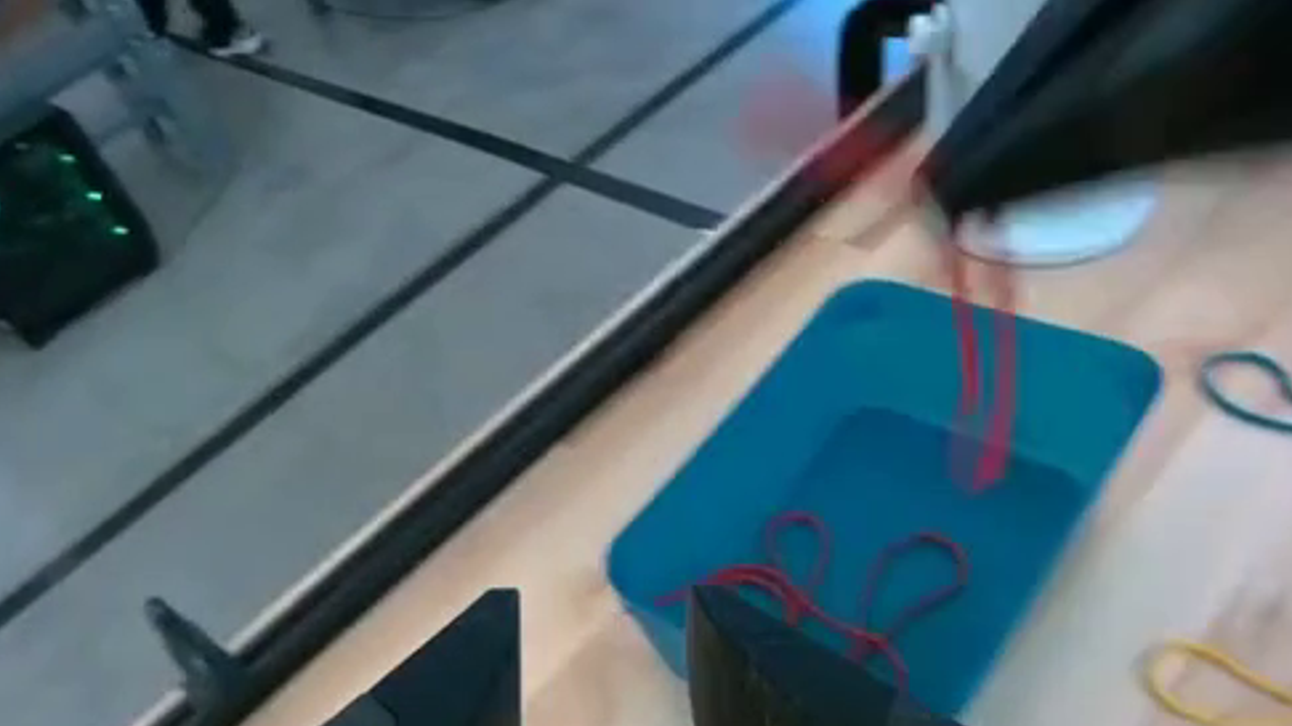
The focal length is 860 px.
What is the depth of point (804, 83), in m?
2.21
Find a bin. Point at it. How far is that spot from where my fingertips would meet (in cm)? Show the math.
Where the fingertips would meet: at (611, 627), depth ~ 11.0 cm
Bin: at (700, 533), depth ~ 35.5 cm
Ahead = object depth - fingertip depth = 35.5 - 11.0 = 24.5 cm
Right of the fingertips ~ 5.9 cm
Down from the fingertips ~ 0.4 cm
Straight-line distance = sqrt(ahead**2 + right**2 + down**2) = sqrt(24.5**2 + 5.9**2 + 0.4**2) = 25.2 cm
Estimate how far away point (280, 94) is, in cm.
315.2
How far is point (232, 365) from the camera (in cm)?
213.2
